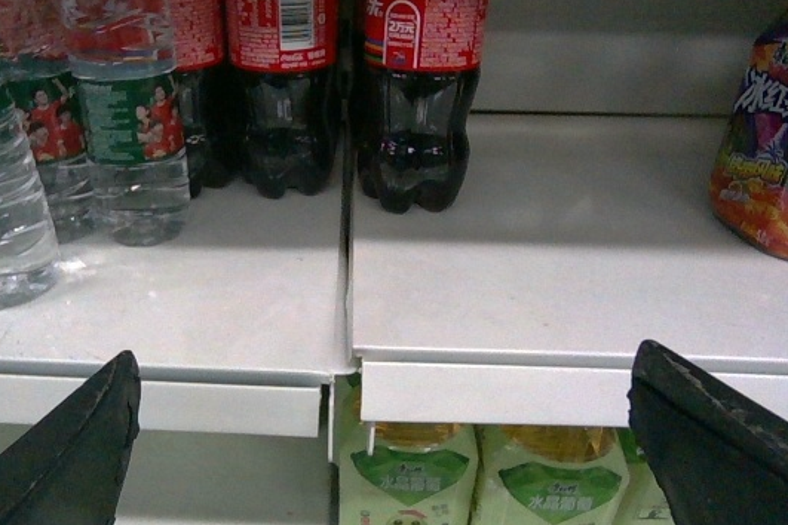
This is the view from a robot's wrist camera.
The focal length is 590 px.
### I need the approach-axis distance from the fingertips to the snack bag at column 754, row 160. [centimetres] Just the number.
27.7

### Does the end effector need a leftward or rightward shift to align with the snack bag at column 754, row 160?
right

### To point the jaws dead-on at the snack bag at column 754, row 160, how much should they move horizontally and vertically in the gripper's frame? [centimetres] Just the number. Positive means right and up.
[26.0, -7.7]

